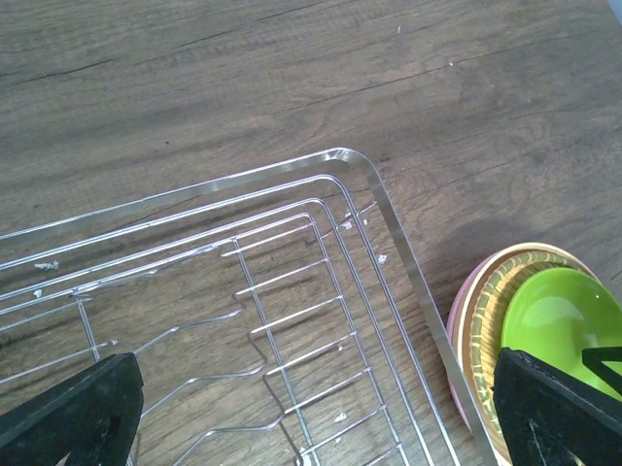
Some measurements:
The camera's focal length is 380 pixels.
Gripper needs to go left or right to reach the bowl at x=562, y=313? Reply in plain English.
To reach the bowl at x=562, y=313, the hand has to go right.
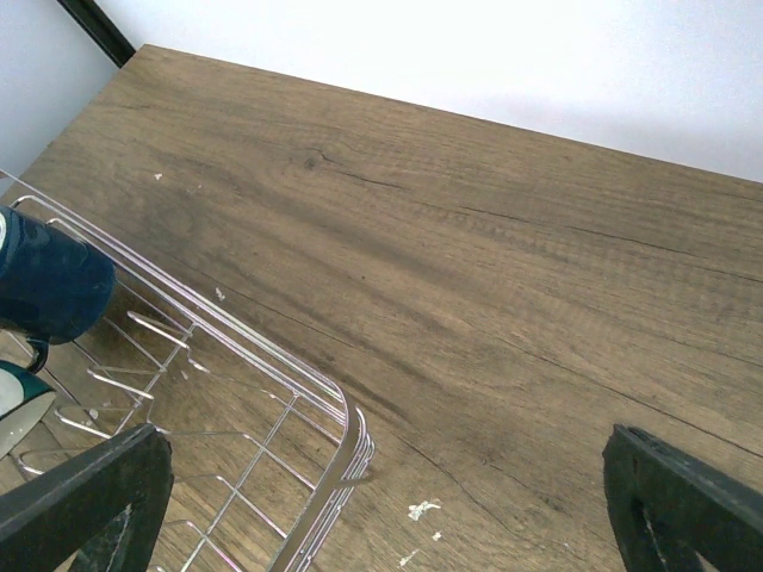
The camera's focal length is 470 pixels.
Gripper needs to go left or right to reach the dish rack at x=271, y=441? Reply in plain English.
To reach the dish rack at x=271, y=441, the hand has to go left.
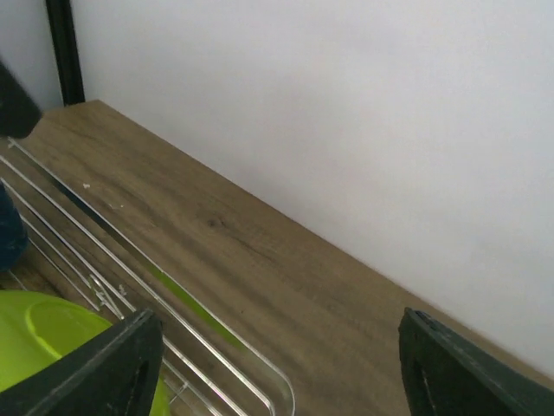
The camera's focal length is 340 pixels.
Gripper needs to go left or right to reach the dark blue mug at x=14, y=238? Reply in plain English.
To reach the dark blue mug at x=14, y=238, the hand has to go left.
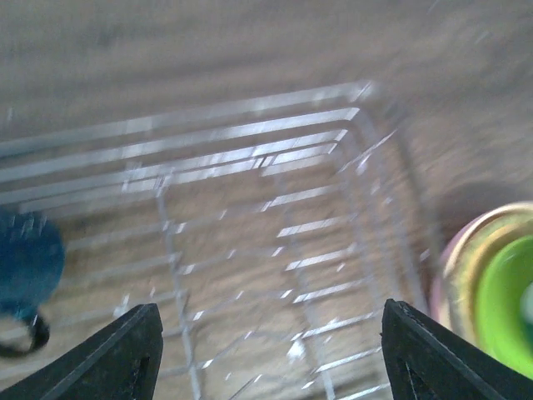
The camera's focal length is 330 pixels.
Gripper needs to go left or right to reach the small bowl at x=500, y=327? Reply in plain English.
To reach the small bowl at x=500, y=327, the hand has to go right.
